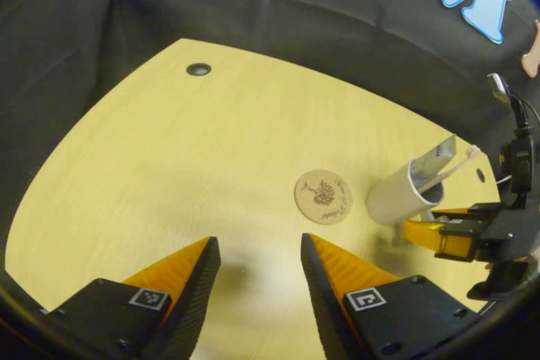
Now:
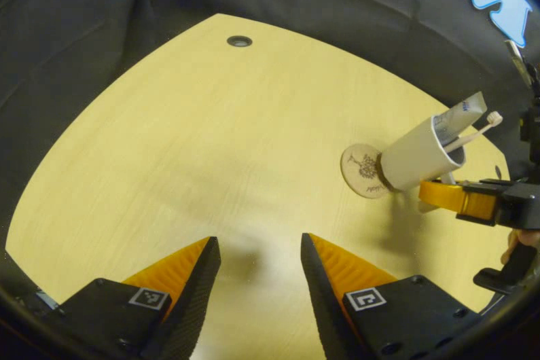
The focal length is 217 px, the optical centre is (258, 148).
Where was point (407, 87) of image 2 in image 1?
[376, 100]
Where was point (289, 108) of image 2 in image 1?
[245, 137]
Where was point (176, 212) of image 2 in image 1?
[140, 246]
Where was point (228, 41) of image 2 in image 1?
[188, 69]
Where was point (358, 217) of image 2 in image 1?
hidden
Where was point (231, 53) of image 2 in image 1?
[193, 81]
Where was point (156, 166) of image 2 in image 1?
[120, 203]
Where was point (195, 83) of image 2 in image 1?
[154, 117]
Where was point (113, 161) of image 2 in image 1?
[83, 198]
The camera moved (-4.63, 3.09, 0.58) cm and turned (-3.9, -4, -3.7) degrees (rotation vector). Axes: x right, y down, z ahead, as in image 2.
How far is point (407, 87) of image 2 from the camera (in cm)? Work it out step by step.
In image 1: (376, 100)
Lens distortion: too large to triangulate
Depth by eye ≈ 47.5 cm
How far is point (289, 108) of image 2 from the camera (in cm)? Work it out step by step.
In image 1: (245, 137)
Lens distortion: too large to triangulate
Depth by eye ≈ 35.8 cm
